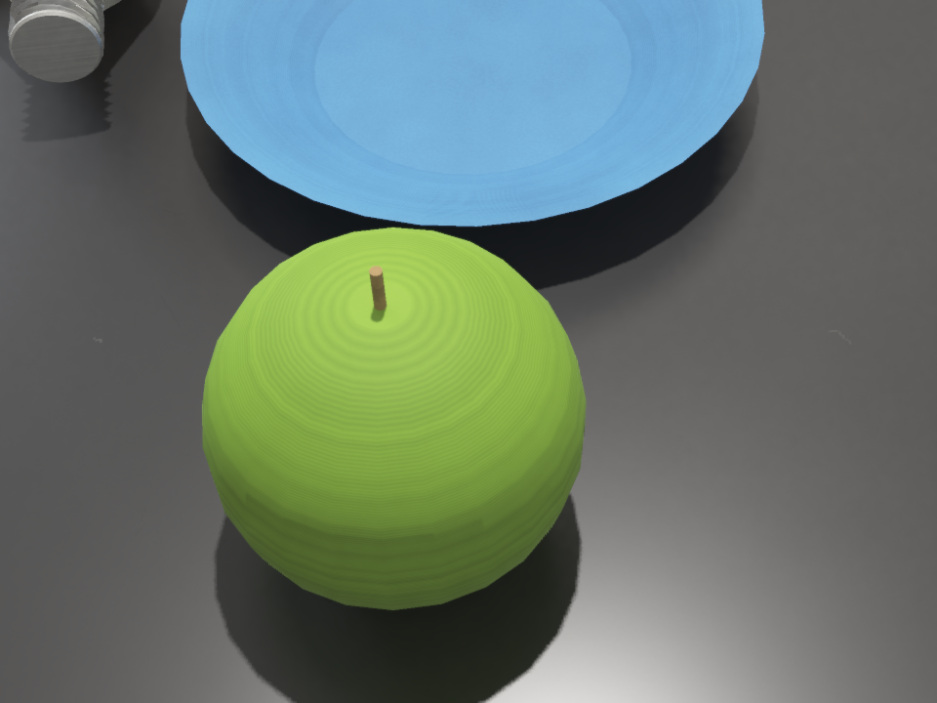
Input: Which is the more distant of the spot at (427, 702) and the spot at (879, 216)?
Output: The spot at (879, 216) is the farther one.
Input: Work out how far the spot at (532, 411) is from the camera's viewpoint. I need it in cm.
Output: Its depth is about 27.7 centimetres.
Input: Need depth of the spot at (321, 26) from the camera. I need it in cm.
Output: 43.4 centimetres.
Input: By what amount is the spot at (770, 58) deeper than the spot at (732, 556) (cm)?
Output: 10.1 centimetres, approximately.
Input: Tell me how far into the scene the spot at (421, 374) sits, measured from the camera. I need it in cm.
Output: Roughly 26.8 centimetres from the viewpoint.
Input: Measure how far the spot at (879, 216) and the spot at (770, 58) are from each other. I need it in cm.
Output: Somewhere around 6.8 centimetres.
